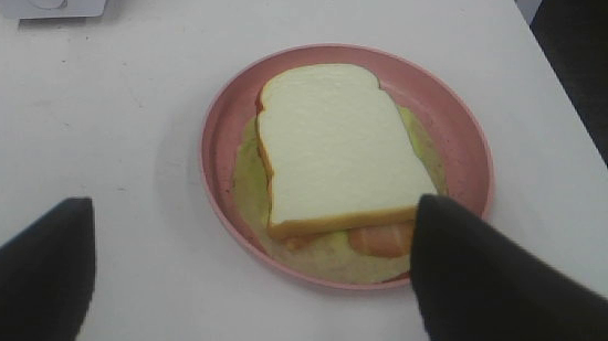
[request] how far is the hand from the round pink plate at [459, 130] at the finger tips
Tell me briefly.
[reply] About 34.4 centimetres.
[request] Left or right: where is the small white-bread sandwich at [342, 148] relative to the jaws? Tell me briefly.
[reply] right
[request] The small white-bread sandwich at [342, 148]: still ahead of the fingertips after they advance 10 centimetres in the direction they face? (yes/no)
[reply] yes
